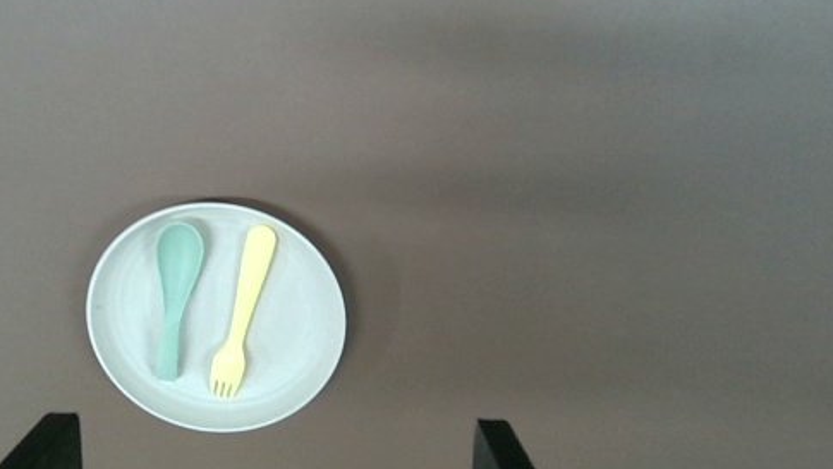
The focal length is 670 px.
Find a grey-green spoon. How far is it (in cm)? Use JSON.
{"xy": [181, 248], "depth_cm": 50.3}
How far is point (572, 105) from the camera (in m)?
0.482
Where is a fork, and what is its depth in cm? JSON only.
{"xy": [231, 365], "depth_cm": 53.4}
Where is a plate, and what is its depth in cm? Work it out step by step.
Position in the image: (299, 325)
Opposite edges: (86, 317), (344, 317)
Size in the image = 344 - 86 = 258 px
Physical size ≈ 19.8 cm
Distance = focal length × physical size / size in the image = 670 × 19.8 / 258 = 51.4 cm
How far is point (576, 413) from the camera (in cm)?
56.2
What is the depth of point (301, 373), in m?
0.539
